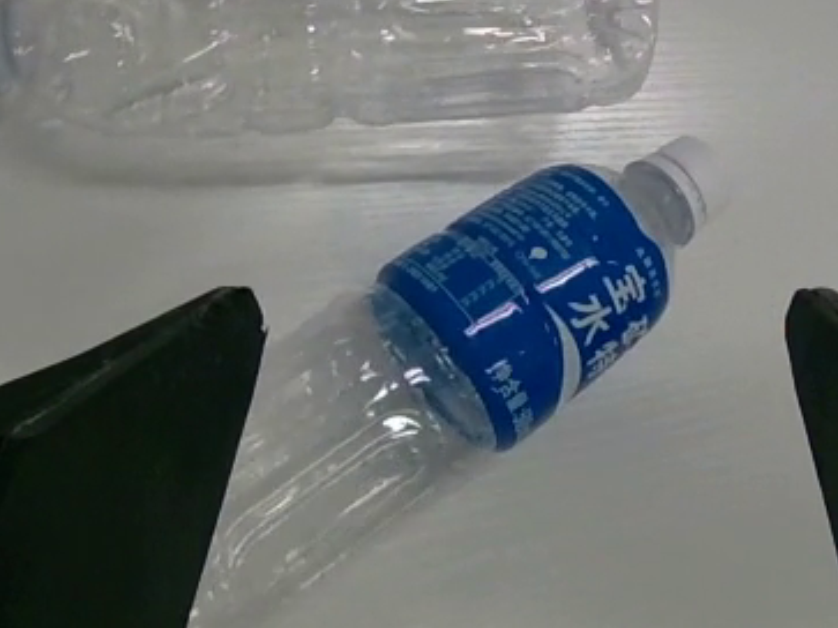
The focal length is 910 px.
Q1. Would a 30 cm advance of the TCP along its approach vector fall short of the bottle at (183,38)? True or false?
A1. False

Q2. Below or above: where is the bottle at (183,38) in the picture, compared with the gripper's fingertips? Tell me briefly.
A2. The bottle at (183,38) appears above the gripper's fingertips in the picture.

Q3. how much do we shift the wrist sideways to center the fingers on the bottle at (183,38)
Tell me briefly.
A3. About 11.1 cm to the left, I think.

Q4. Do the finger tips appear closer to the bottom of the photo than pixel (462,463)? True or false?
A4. False.

